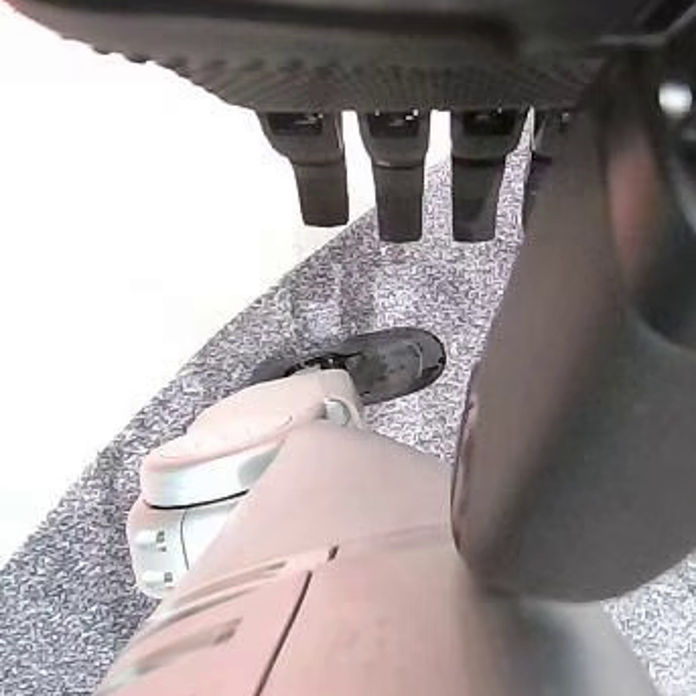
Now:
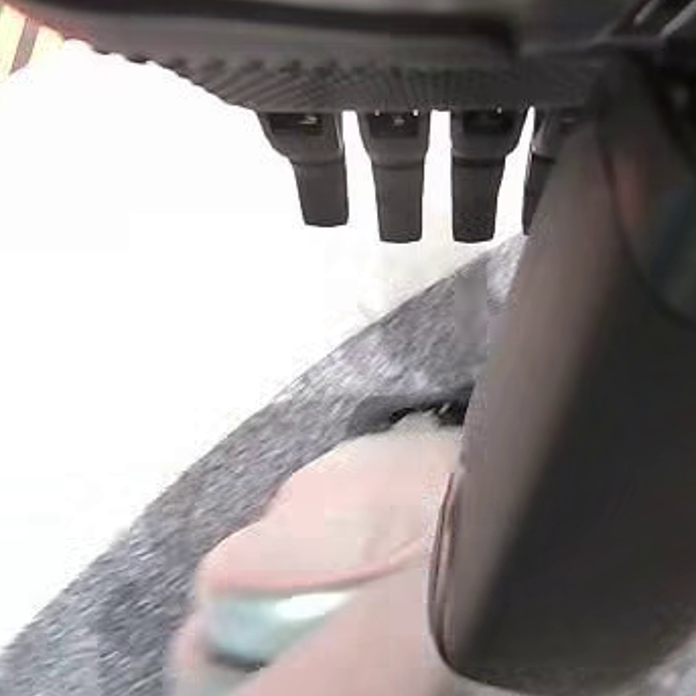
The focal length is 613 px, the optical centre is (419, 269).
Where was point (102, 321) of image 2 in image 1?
[1, 326]
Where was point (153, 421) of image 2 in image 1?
[67, 408]
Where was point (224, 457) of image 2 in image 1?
[140, 428]
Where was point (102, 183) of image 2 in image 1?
out of view
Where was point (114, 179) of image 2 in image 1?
out of view
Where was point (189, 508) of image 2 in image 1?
[114, 476]
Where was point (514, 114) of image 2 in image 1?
on the gripper
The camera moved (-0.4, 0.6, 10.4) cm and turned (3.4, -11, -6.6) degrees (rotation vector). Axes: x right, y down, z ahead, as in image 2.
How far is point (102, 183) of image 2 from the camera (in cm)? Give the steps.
Same point in image 1: out of view, so can't triangulate
Estimated depth: about 57.5 cm
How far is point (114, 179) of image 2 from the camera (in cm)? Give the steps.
Same point in image 1: out of view, so can't triangulate
Estimated depth: about 57.5 cm
